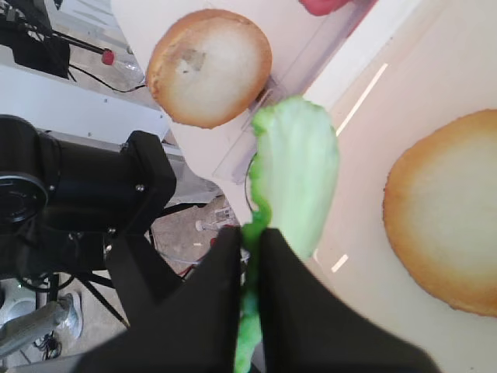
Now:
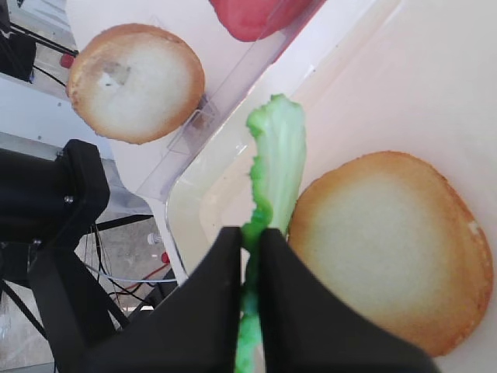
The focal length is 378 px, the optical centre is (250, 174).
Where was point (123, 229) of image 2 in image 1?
[167, 219]
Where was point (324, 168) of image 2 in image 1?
[412, 137]
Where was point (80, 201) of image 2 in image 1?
[150, 189]
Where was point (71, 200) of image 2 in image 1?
[142, 188]
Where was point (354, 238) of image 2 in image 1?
[458, 204]
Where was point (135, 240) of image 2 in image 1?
[180, 229]
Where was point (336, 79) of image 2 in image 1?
[417, 45]
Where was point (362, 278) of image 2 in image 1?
[471, 242]
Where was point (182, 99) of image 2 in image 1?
[251, 80]
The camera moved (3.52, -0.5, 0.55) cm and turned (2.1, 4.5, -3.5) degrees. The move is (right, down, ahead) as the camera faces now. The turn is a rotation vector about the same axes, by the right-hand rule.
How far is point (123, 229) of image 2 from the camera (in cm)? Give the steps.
Same point in image 1: (167, 219)
Lens distortion: small
Corrected for the turn = (167, 219) rotated by (-2.1, -4.5, 3.5) degrees = (132, 228)
Parallax in x = 132 − 123 = 9 px, too small to triangulate
Depth by eye ≈ 179.5 cm
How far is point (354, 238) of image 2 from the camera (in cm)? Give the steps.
Same point in image 1: (458, 204)
Lens distortion: small
Corrected for the turn = (458, 204) rotated by (-2.1, -4.5, 3.5) degrees = (419, 228)
Parallax in x = 419 − 354 = 65 px
Pixels from centre = 419 − 250 = 169 px
Depth = (focal length × move right − pixels from centre × move ahead) / parallax = (378 × 3.52 − 169 × 0.55) / 65 = (1330.56 − 92.95) / 65 = 1237.61 / 65 = 19.0 cm
